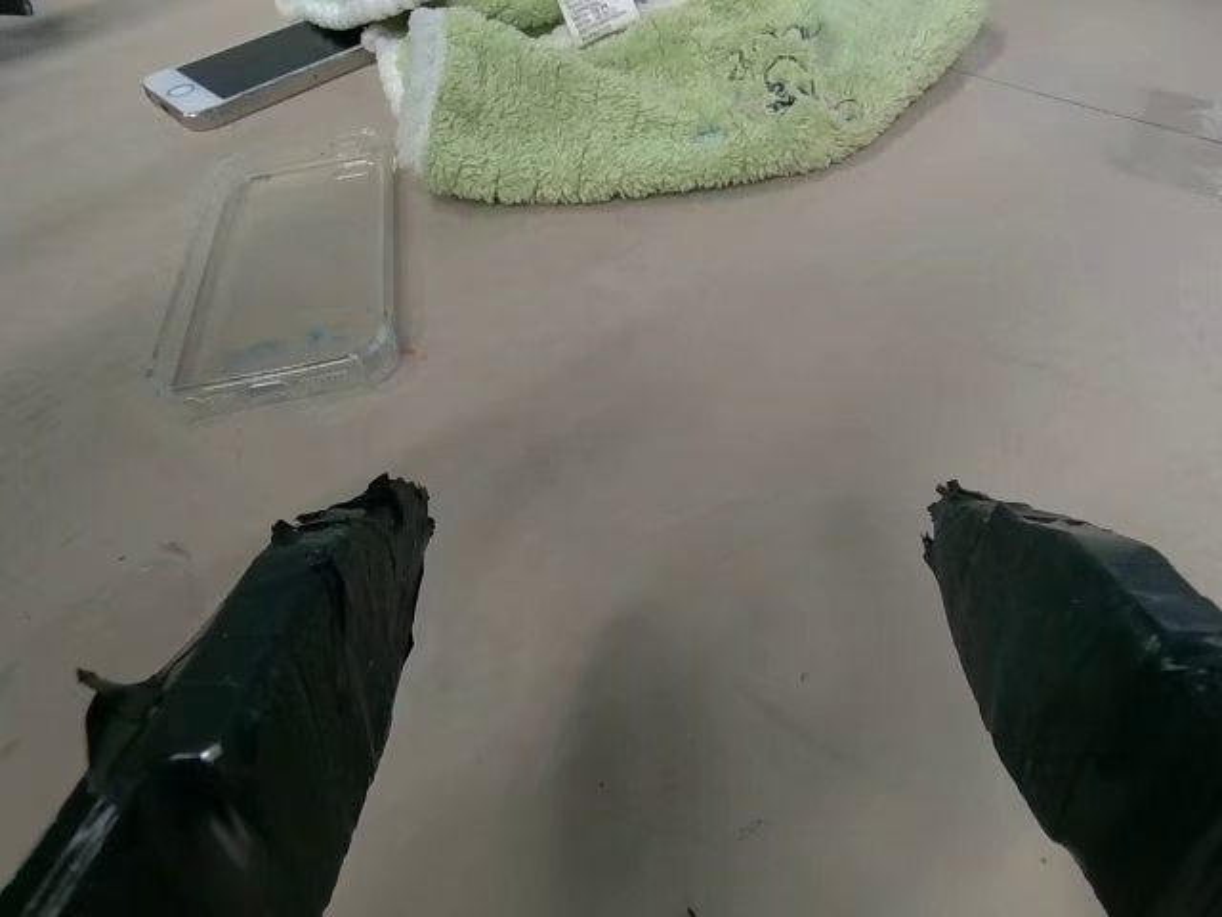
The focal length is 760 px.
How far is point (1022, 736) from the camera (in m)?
0.078
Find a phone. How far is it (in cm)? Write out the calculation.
Position in the image: (205, 94)
Edge pixels: (161, 108), (360, 39)
Apparent size = √((360 - 161)² + (108 - 39)²) = 211 px
Actual size ≈ 8.6 cm
Depth = focal length · actual size / apparent size = 760 · 8.6 / 211 = 31.0 cm
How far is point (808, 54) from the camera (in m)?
0.240
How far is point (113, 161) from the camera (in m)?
0.283
